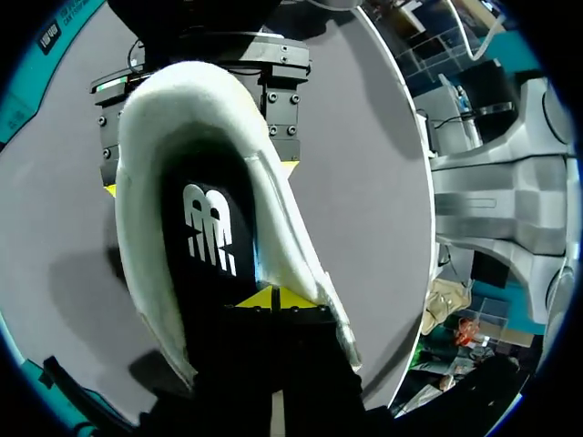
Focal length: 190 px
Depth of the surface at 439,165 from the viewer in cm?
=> Roughly 51cm from the viewpoint.
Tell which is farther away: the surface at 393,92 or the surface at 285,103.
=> The surface at 393,92 is more distant.
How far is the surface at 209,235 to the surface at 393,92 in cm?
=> It comes to 36cm.
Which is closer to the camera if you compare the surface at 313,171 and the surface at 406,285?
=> That would be the surface at 313,171.
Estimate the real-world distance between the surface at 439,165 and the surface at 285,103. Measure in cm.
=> It's about 69cm.
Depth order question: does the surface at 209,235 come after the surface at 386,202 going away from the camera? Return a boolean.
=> false
